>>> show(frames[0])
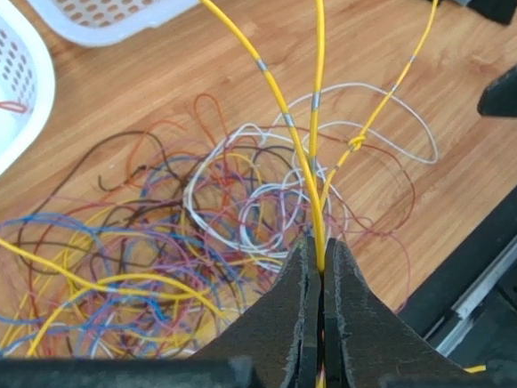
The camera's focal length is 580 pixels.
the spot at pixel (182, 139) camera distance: 518 mm
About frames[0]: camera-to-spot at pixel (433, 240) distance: 531 mm
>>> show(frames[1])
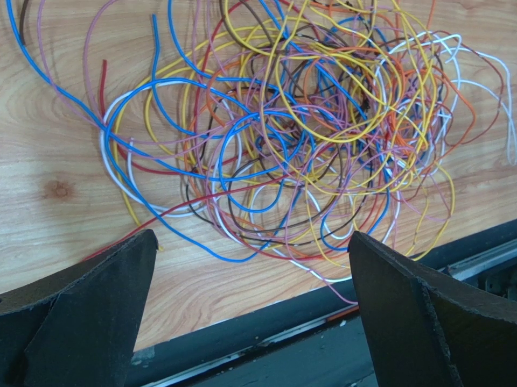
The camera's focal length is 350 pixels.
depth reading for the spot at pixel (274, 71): 261 mm
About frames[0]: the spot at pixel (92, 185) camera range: 490 mm
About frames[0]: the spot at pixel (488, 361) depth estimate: 494 mm
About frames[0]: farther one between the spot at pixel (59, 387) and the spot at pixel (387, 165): the spot at pixel (387, 165)
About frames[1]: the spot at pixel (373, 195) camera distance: 324 mm
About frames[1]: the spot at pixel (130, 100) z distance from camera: 220 mm
